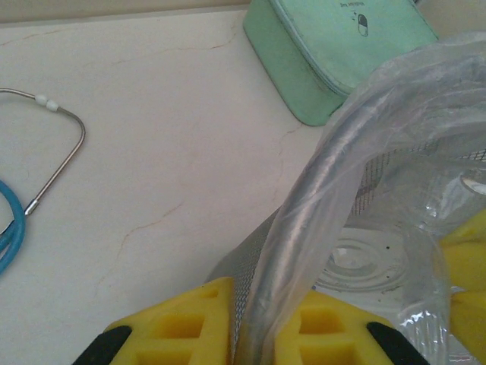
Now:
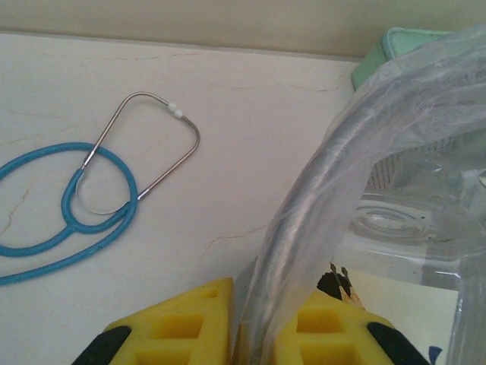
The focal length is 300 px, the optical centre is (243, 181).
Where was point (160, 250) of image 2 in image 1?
[68, 262]
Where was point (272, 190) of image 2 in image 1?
[180, 165]
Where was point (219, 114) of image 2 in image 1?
[103, 96]
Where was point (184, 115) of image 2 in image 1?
[59, 107]
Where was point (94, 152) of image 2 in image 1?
out of view
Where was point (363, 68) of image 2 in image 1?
[250, 15]
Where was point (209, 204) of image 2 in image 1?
[114, 197]
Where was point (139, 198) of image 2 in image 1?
[26, 212]
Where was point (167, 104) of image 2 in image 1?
[34, 97]
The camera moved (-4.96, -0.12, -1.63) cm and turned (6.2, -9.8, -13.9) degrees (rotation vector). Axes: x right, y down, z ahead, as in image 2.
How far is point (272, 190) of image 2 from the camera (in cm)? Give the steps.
Same point in image 1: (180, 165)
Lens distortion: small
Corrected for the turn = (180, 165) rotated by (-6.2, 9.8, 13.9) degrees = (233, 189)
Disparity in x = 233 - 272 = -39 px
Pixels from centre = 233 - 243 = -10 px
Depth = (focal length * move right - pixels from centre * move ahead) / disparity = (300 * (-4.96) - (-10) * (-1.63)) / (-39) = (-1488 - 16.3) / (-39) = -1504.3 / (-39) = 38.6 cm
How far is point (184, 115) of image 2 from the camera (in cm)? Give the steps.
Same point in image 1: (59, 107)
Lens distortion: small
Corrected for the turn = (59, 107) rotated by (-6.2, 9.8, 13.9) degrees = (143, 113)
Disparity in x = 143 - 184 = -41 px
Pixels from centre = 143 - 243 = -100 px
Depth = (focal length * move right - pixels from centre * move ahead) / disparity = (300 * (-4.96) - (-100) * (-1.63)) / (-41) = (-1488 - 163) / (-41) = -1651 / (-41) = 40.3 cm
